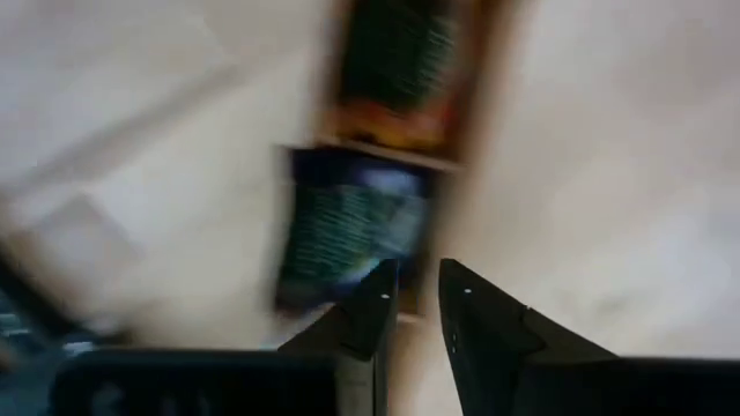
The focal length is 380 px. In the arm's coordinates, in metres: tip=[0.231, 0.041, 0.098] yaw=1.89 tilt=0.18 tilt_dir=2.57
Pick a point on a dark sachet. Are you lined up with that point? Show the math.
Dark sachet: at (353, 236)
Spot straight below the gripper: (377, 222)
Gap right in the image ≈ -0.010 m
Gap up in the image ≈ -0.006 m
Image right, in the arm's axes = (cos(yaw), sin(yaw)) = (cos(1.89), sin(1.89)) = (-0.314, 0.949)
Image up, in the arm's axes = (-sin(yaw), cos(yaw)) = (-0.949, -0.314)
Move = gap right · image right + gap up · image up = -0.010 · (-0.314, 0.949) + (-0.006) · (-0.949, -0.314) = (0.009, -0.008) m
Target = tip + move = (0.231, 0.041) + (0.009, -0.008) = (0.240, 0.033) m
Distance to move = √(0.009² + (-0.008)²) = 0.012 m
Lined up (within 0.02 m)? 0.012 < 0.02, so yes
